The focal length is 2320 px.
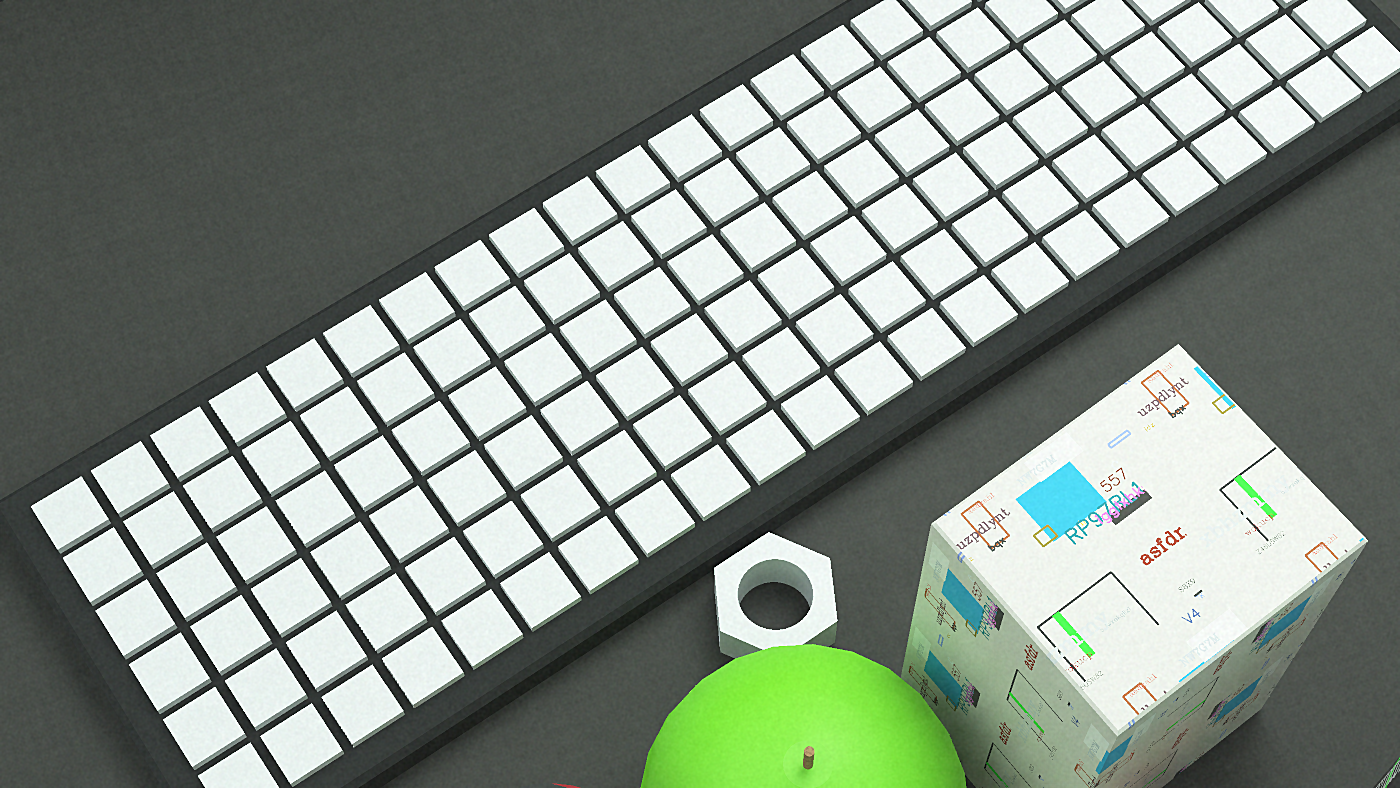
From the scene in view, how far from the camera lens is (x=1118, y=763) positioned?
0.54m

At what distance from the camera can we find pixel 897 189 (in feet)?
2.27

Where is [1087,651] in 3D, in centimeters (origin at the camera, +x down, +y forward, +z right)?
(5.7, 51.8, 8.6)

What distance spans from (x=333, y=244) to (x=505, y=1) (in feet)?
0.34

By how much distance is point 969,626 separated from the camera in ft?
1.81

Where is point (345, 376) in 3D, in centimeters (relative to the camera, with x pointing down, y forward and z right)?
(-0.5, 67.0, -10.2)

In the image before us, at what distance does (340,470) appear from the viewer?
0.65 metres

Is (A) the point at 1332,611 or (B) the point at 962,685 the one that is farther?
(A) the point at 1332,611

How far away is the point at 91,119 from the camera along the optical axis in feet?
2.38

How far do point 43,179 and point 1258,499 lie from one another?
15.31 inches

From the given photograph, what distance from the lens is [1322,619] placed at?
0.65 metres

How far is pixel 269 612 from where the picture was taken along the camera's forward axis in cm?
63.5

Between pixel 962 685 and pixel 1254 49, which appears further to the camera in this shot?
pixel 1254 49

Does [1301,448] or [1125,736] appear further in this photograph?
[1301,448]

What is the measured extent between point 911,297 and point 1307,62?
0.15m

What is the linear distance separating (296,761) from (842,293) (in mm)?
206

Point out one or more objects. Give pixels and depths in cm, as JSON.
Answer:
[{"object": "keyboard", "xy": [661, 362], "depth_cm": 67.1}, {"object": "nut", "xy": [779, 568], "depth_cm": 64.6}]

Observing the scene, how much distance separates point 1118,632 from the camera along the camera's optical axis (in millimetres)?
520
